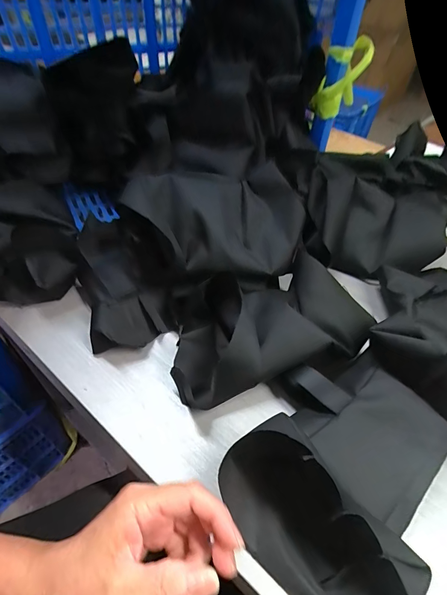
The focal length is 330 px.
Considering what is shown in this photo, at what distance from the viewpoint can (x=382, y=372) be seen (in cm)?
33.9

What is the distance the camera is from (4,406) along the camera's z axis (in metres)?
0.697

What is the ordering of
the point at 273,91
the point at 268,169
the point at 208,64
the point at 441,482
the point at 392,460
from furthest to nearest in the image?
the point at 208,64, the point at 273,91, the point at 268,169, the point at 441,482, the point at 392,460

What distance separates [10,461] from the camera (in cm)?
81.7

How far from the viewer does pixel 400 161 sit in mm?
648

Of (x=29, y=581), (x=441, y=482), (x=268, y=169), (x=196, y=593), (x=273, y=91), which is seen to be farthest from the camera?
(x=273, y=91)

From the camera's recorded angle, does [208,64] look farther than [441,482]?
Yes

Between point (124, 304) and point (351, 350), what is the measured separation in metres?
0.279

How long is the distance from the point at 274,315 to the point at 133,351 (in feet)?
0.593

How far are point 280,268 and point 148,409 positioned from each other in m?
0.239

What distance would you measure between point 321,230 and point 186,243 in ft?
0.727

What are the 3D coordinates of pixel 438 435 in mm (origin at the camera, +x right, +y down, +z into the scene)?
(201, 129, 308)

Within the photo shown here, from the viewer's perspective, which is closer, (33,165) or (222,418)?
(222,418)

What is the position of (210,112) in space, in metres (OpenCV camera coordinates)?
(-0.021, -0.293, 0.522)

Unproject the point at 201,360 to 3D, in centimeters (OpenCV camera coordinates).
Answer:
(-2.6, 7.4, 38.7)

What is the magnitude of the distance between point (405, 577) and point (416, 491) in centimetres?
8.5

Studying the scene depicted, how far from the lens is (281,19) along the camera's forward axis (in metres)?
0.499

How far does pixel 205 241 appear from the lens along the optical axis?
0.415 m

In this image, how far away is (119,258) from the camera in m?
0.464

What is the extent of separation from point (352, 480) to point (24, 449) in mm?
850

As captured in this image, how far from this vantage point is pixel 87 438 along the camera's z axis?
996 mm

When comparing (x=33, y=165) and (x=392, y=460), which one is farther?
(x=33, y=165)

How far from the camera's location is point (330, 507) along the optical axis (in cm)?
29.8
